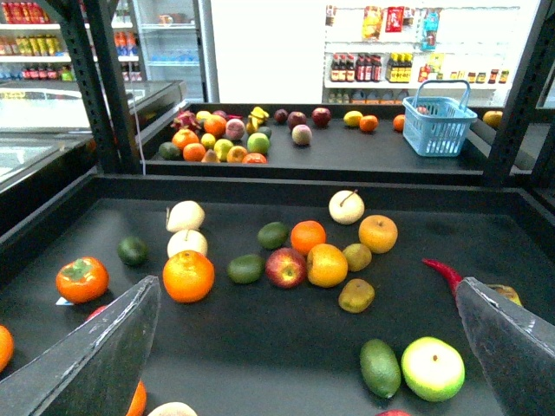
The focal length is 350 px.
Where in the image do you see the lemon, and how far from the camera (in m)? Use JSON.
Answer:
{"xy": [352, 119], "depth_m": 1.621}

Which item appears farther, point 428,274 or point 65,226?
point 65,226

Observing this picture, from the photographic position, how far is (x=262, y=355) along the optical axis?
563 millimetres

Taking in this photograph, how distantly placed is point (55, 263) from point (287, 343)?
0.546 metres

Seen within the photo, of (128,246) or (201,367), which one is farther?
(128,246)

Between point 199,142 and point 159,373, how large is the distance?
36.72 inches

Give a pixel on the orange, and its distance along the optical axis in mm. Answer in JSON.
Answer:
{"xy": [308, 237], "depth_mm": 738}

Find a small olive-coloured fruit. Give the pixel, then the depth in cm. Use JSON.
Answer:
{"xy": [355, 255], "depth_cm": 72.9}

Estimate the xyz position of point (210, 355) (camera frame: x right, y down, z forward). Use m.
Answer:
(-0.110, 0.235, 0.562)

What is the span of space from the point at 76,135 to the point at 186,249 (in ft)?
2.120

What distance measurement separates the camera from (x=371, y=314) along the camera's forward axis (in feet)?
2.075

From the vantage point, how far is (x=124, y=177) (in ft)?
3.188

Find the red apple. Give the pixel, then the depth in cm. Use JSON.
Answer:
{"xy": [285, 268], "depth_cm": 66.0}

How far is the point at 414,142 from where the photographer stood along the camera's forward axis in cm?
136.6

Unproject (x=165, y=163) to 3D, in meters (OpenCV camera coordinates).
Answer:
(-0.342, -0.149, 1.049)

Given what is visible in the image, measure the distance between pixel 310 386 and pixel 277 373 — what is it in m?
0.055

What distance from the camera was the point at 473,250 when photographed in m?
0.799

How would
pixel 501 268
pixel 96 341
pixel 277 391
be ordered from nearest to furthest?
pixel 96 341 → pixel 277 391 → pixel 501 268

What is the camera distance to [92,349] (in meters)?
0.069

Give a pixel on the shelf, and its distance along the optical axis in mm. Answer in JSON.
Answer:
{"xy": [261, 365], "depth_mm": 549}

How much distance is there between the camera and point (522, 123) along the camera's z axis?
2.766 feet

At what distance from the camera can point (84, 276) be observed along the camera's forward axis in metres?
0.628
